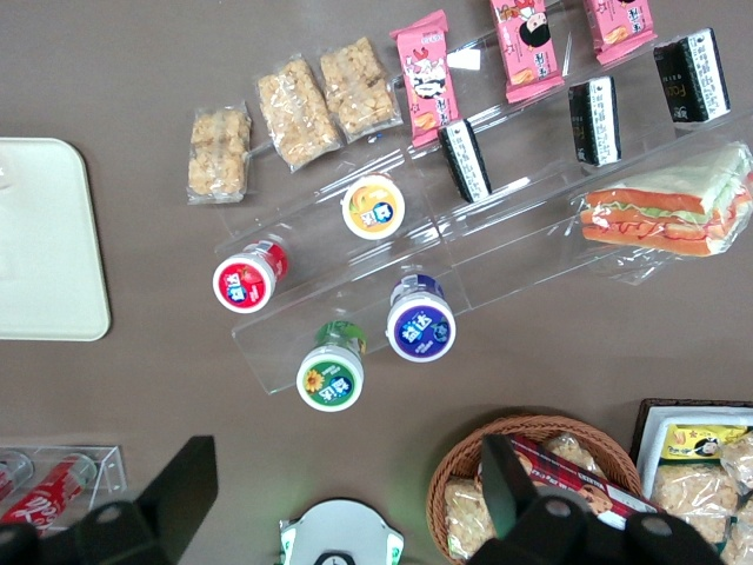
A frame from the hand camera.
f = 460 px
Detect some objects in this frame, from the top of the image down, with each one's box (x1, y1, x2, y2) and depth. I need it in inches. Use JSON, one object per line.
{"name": "pink snack package", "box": [491, 0, 564, 104], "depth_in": 17.8}
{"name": "pink snack package", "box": [584, 0, 657, 65], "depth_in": 17.7}
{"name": "clear plastic tray", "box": [216, 0, 744, 393], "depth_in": 22.5}
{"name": "pink snack package", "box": [391, 9, 460, 147], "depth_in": 17.9}
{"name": "bagged cracker", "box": [320, 38, 402, 142], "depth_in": 19.3}
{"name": "bagged cracker", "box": [256, 56, 342, 172], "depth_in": 19.8}
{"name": "bagged cracker", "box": [187, 102, 252, 204], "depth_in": 20.1}
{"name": "white tray", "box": [0, 138, 111, 341], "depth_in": 23.9}
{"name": "wrapped sandwich", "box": [580, 142, 753, 257], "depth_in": 12.3}
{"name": "brown wicker basket", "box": [426, 416, 641, 564], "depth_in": 24.8}
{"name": "yellow snack package", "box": [661, 425, 748, 461], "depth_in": 23.6}
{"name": "bagged cracker", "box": [544, 433, 606, 478], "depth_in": 23.9}
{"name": "red snack box", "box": [508, 436, 662, 530], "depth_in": 22.2}
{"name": "clear plastic tray", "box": [0, 445, 127, 534], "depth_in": 26.9}
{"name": "red soda can", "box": [0, 454, 96, 532], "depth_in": 23.2}
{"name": "bagged cracker", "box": [651, 463, 738, 544], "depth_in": 23.6}
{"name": "bagged cracker", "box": [445, 478, 495, 559], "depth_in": 24.7}

